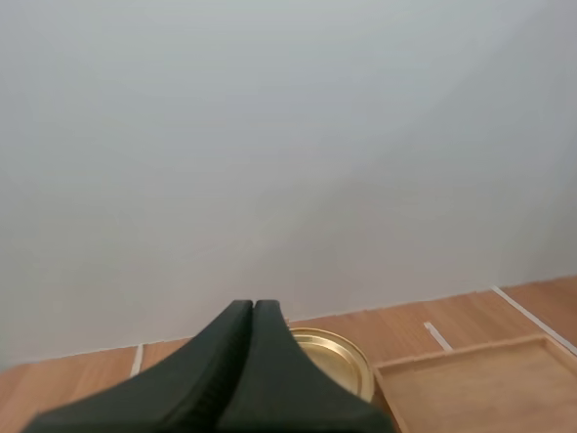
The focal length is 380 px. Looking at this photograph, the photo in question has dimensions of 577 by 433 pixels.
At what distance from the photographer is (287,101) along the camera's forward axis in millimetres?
504

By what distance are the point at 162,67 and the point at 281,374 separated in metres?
0.47

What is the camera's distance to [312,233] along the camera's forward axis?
0.58m

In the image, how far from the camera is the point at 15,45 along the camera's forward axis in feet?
1.43

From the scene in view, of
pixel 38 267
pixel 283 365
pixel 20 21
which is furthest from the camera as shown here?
pixel 38 267

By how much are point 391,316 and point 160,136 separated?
1.467 feet

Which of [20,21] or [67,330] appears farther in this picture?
[67,330]

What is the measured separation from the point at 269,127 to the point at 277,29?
0.12m

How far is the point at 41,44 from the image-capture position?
43.9 centimetres

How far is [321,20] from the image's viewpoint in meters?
0.48

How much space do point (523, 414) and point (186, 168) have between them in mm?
505

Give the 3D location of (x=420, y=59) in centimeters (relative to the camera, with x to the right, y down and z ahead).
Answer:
(17.9, -21.4, 51.2)

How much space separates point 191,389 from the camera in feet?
0.21

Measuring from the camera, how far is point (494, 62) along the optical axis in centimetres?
53.1

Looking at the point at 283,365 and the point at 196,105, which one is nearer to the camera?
the point at 283,365

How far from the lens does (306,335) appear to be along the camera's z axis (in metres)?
0.48

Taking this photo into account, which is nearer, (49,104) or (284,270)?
(49,104)

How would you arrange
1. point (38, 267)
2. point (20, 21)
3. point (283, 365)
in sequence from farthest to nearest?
point (38, 267)
point (20, 21)
point (283, 365)

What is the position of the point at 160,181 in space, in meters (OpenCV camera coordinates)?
(-0.172, -0.047, 0.514)

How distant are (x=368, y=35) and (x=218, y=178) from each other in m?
0.27

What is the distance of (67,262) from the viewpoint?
0.53 m

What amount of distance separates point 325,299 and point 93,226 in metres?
0.36

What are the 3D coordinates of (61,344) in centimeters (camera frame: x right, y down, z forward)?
(-34.5, 19.4, 57.4)
